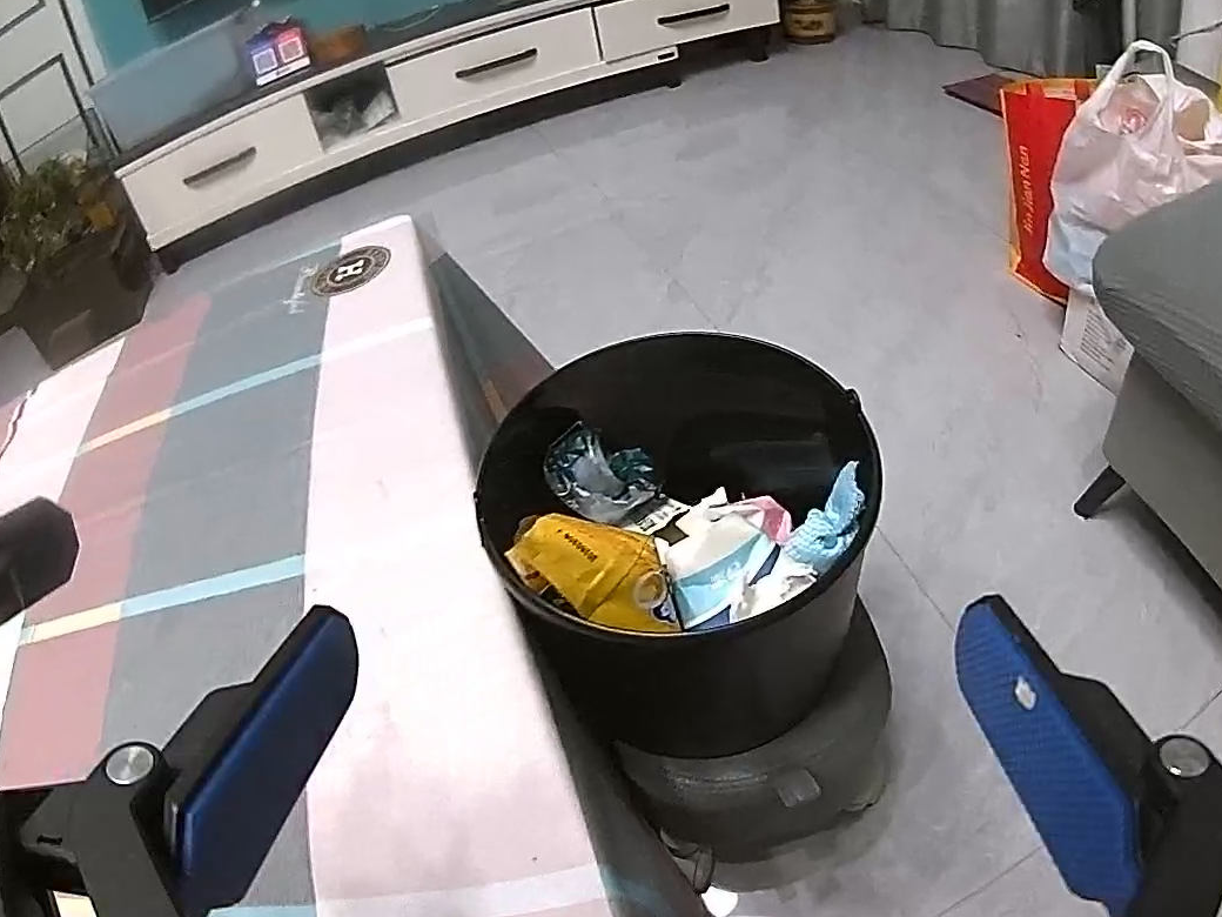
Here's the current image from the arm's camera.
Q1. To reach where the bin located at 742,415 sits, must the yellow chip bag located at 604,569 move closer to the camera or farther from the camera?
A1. Farther

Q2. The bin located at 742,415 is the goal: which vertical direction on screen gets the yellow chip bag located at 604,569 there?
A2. Up

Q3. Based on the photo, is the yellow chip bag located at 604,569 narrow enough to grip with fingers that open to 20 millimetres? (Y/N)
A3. N

